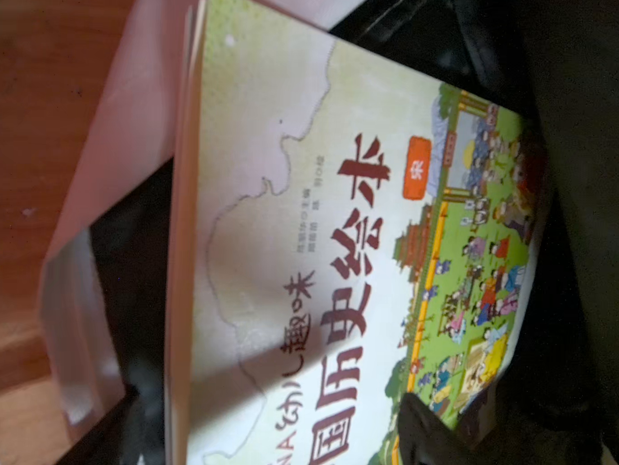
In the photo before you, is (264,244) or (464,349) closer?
(264,244)

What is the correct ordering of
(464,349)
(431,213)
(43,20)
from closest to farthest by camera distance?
(43,20), (431,213), (464,349)

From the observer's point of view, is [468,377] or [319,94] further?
[468,377]

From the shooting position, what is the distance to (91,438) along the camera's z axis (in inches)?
2.60

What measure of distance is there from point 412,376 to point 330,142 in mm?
115

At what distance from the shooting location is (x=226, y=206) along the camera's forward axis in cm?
8.1

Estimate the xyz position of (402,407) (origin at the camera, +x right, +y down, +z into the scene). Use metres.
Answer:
(0.026, 0.048, 0.092)

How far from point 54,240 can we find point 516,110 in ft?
0.69

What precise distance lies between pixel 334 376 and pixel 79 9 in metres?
0.14

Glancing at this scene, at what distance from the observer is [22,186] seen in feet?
0.26

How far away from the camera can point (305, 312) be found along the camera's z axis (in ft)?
0.34

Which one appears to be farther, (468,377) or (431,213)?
(468,377)

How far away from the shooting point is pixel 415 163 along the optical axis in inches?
4.87

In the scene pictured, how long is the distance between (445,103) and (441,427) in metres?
0.10

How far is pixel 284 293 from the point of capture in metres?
0.10

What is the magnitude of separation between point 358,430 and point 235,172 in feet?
0.38

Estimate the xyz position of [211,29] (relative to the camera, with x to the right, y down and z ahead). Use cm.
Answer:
(-2.3, -4.3, 6.7)

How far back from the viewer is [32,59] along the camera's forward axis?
0.08 metres

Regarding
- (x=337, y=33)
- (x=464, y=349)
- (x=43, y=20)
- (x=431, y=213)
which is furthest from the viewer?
(x=464, y=349)

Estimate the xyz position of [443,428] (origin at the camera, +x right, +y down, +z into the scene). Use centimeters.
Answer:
(3.4, 4.7, 8.2)

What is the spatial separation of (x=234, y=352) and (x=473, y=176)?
0.430 ft

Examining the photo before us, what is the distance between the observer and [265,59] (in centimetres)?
7.7

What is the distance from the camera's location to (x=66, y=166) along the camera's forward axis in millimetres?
85
